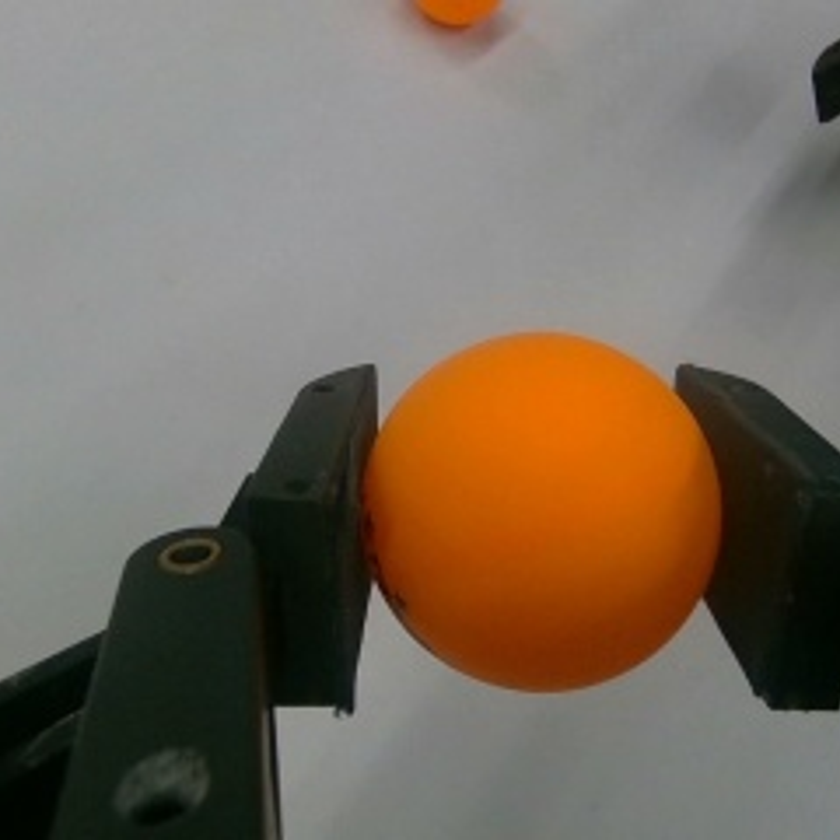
breadth of the orange ping-pong ball at (544, 491) (centimetres) = 3.9
the orange ping-pong ball at (544, 491) observed depth (centimetres) = 7.8
